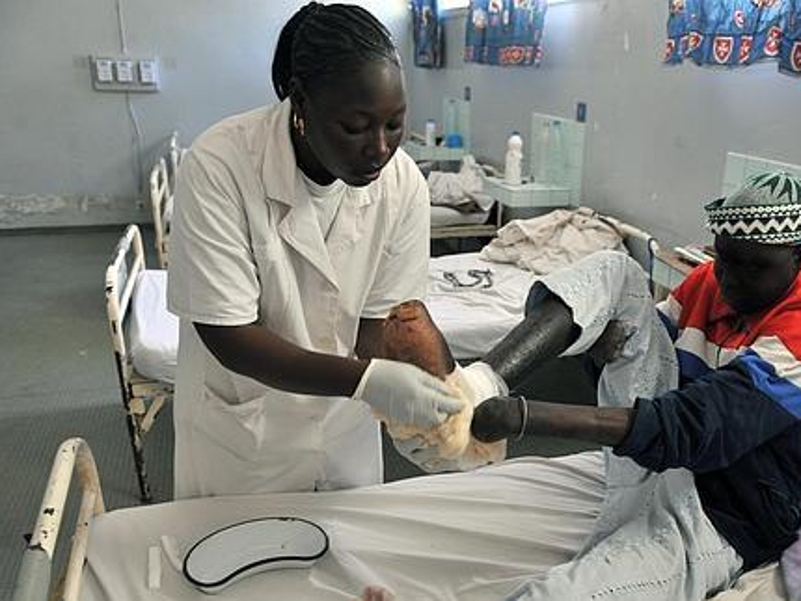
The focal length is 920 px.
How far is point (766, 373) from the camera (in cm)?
153.0
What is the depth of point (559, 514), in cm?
189.3
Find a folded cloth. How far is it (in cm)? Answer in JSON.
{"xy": [552, 240], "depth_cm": 367.0}
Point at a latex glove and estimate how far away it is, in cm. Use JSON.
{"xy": [407, 395], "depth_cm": 147.5}
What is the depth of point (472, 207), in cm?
439.3
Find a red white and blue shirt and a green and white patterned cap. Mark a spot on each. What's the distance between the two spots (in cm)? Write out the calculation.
Red white and blue shirt: pixel (742, 408), depth ~ 150.1 cm
Green and white patterned cap: pixel (768, 211), depth ~ 157.4 cm
Difference in the image plane ~ 33.5 cm
Depth difference = 157.4 - 150.1 = 7.3 cm
Distance = sqrt(difference in the image plane**2 + depth difference**2) = sqrt(33.5**2 + 7.3**2) = 34.3 cm
